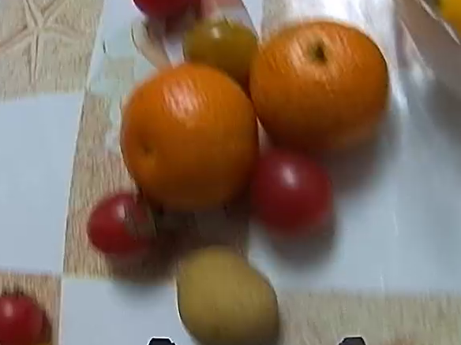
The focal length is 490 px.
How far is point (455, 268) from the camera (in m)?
0.122
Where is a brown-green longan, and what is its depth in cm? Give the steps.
Location: (227, 296)
Endpoints: (178, 301), (274, 293)
Size in the image = √((274 − 178)² + (301 − 293)²) = 96 px
Real size ≈ 2.4 cm
Depth = focal length × real size / size in the image = 490 × 2.4 / 96 = 12.2 cm
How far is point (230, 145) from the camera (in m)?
0.114
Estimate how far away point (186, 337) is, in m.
0.138
